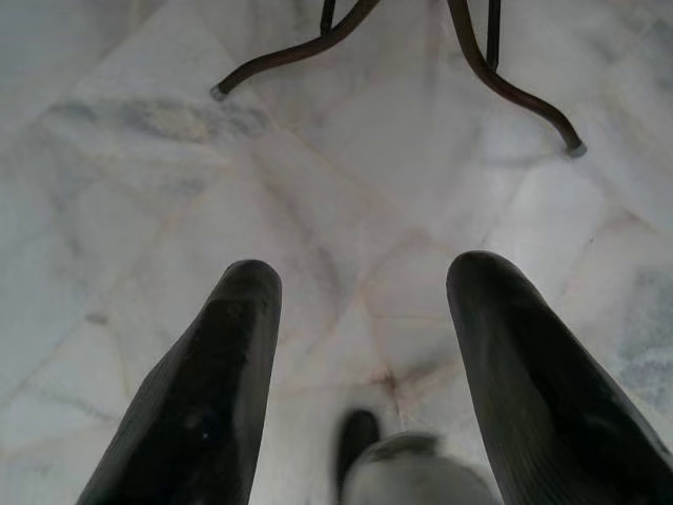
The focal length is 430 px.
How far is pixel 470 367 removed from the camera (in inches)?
3.42

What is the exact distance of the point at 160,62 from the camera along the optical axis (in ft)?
2.61

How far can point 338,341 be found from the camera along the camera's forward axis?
25.22 inches

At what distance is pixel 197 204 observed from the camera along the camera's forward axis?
692 millimetres

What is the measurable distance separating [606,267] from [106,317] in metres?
0.77

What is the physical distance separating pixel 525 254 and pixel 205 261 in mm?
498

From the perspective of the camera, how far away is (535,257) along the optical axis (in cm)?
66.7

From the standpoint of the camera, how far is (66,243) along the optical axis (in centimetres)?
67.7

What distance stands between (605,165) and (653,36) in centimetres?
33.1

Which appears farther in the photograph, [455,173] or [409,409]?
[455,173]

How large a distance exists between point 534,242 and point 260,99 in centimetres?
51.7

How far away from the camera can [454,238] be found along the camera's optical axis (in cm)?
67.5

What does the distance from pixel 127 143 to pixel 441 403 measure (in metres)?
0.66

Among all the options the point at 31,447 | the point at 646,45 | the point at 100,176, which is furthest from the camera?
the point at 646,45

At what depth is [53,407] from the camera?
61.6cm

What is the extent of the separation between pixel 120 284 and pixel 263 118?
356 millimetres

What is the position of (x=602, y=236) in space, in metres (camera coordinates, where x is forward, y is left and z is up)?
(0.675, -0.419, 0.026)

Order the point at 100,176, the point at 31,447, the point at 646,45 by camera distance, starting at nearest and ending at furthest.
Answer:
the point at 31,447 < the point at 100,176 < the point at 646,45

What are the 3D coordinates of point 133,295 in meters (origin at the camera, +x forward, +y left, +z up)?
(0.654, 0.313, -0.065)

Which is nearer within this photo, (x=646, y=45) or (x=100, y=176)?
(x=100, y=176)

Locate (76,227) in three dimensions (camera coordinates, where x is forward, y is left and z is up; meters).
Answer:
(0.684, 0.419, 0.040)

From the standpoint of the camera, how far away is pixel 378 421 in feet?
2.02

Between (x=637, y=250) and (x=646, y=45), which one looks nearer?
(x=637, y=250)
